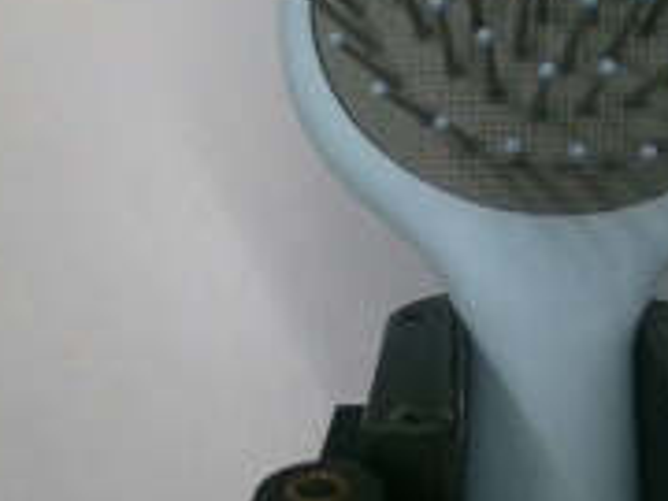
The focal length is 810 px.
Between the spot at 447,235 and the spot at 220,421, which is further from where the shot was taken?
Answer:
The spot at 220,421
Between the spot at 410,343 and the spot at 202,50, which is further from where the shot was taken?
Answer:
The spot at 202,50
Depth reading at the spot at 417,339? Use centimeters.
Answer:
8.9 centimetres
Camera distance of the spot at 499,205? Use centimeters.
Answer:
9.2 centimetres
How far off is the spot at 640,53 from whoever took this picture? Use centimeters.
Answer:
9.1 centimetres
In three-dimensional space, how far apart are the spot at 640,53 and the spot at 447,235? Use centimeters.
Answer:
3.1 centimetres
